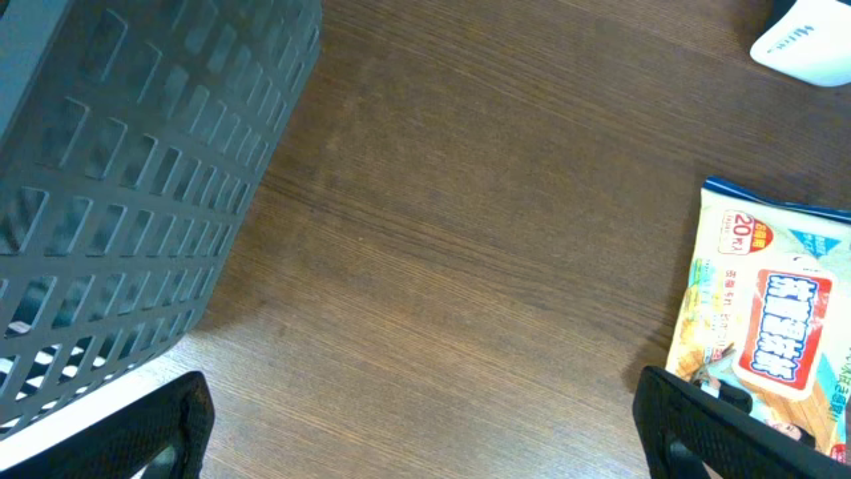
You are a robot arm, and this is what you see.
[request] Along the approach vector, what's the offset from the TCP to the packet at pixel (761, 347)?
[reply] 20.9 centimetres.
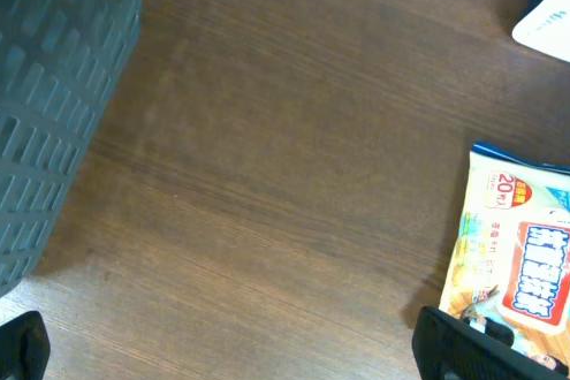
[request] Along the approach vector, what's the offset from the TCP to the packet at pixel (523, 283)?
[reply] 21.3 centimetres.
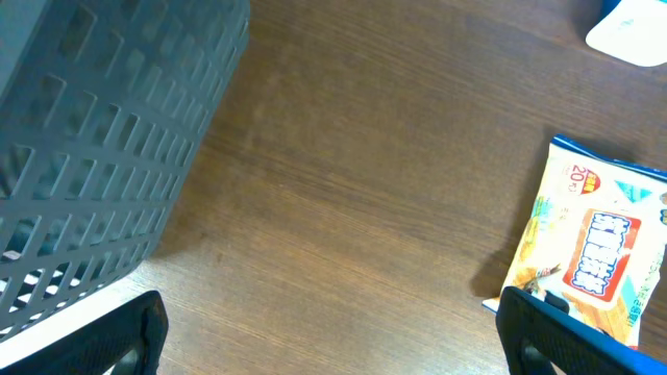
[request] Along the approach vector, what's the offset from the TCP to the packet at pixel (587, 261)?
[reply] 21.7 centimetres.
